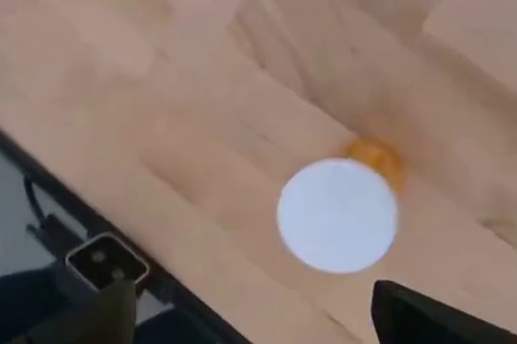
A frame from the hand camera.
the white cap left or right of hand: right
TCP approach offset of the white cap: 53 millimeters
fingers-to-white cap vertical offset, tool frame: up: 6 millimeters
